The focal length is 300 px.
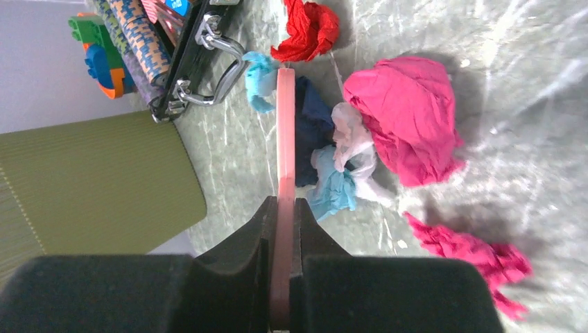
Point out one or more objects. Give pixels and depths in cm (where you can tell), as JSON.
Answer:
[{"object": "paper scraps", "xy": [409, 118], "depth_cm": 14.4}, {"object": "pink brush", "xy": [285, 118]}, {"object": "table", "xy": [541, 83], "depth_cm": 13.2}]

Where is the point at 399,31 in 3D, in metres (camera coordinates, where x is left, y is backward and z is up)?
(-0.056, -0.168, 0.075)

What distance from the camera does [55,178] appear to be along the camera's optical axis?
34.8 cm

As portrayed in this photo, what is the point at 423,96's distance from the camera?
13.8 centimetres

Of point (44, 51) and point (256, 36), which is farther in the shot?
point (44, 51)

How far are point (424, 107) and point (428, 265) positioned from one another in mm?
119

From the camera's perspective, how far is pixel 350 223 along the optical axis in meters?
0.253

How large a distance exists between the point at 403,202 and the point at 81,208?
0.370 m

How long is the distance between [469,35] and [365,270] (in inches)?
6.04

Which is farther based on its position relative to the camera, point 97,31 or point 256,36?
point 97,31

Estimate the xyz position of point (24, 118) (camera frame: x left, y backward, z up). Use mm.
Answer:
(471, -510, 79)

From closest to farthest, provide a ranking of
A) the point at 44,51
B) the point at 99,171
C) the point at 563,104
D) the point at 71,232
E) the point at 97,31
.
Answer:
1. the point at 563,104
2. the point at 71,232
3. the point at 99,171
4. the point at 97,31
5. the point at 44,51

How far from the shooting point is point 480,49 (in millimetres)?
144

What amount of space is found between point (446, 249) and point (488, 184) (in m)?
0.043

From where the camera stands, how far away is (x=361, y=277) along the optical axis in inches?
1.30

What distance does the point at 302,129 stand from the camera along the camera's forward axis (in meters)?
0.197

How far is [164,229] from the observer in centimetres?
43.8

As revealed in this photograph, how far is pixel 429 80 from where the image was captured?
0.140m
